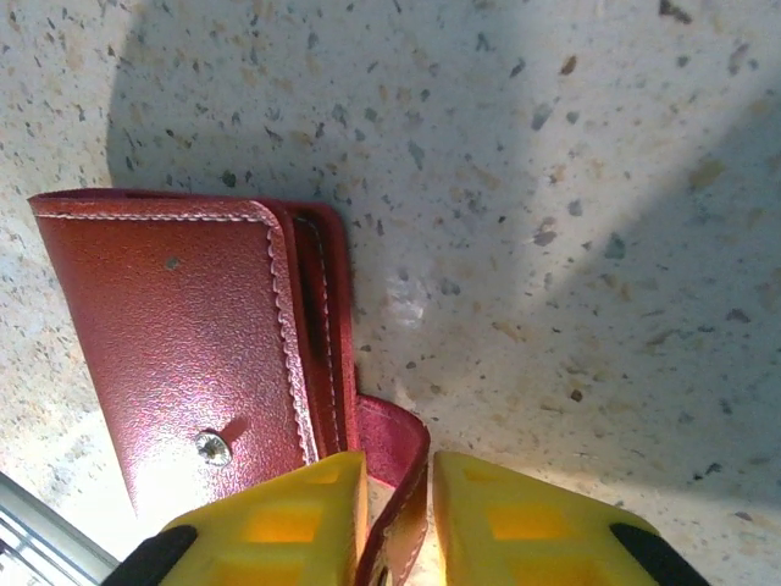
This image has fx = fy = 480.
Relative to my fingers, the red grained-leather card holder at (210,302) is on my left.
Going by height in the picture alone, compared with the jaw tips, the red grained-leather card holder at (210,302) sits higher.
